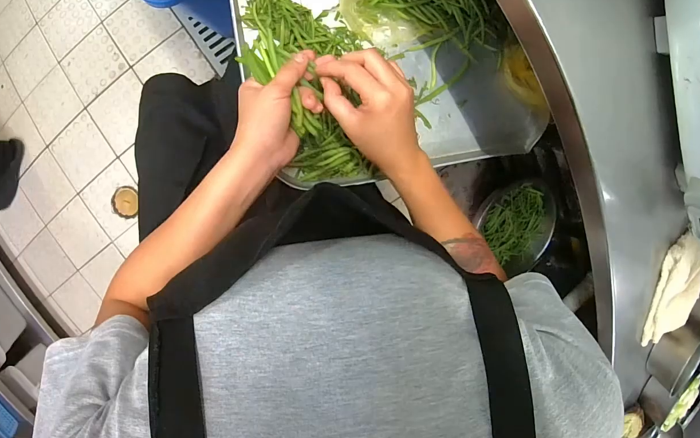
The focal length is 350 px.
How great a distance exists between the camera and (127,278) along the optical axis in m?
0.288

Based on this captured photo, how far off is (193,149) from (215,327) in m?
0.338

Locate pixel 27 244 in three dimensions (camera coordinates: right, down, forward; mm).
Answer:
(-1168, 102, 887)

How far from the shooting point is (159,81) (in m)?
0.497

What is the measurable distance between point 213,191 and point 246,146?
50 mm

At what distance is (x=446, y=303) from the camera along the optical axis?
0.720 feet

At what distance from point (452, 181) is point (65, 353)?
1.168 metres

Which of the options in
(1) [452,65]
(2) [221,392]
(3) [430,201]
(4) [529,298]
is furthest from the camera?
(1) [452,65]

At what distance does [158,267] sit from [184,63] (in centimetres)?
85.4

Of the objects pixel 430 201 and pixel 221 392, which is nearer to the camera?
pixel 221 392

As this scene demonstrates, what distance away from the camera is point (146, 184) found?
0.472 meters

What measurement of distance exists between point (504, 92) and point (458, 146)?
4.96 inches

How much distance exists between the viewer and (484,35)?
17.93 inches

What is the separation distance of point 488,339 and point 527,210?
0.929 m

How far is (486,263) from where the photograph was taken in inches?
15.17

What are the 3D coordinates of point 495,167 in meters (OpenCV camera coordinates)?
(0.483, -0.164, 1.083)

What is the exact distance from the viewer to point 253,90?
0.301 metres

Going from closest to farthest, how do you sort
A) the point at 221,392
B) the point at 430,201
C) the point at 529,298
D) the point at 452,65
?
1. the point at 221,392
2. the point at 529,298
3. the point at 430,201
4. the point at 452,65

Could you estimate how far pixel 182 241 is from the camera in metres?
0.294

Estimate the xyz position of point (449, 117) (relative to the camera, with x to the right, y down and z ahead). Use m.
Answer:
(0.147, -0.144, 0.484)

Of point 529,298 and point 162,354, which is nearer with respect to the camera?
point 162,354

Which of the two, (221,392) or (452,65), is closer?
(221,392)

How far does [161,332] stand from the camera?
0.583ft
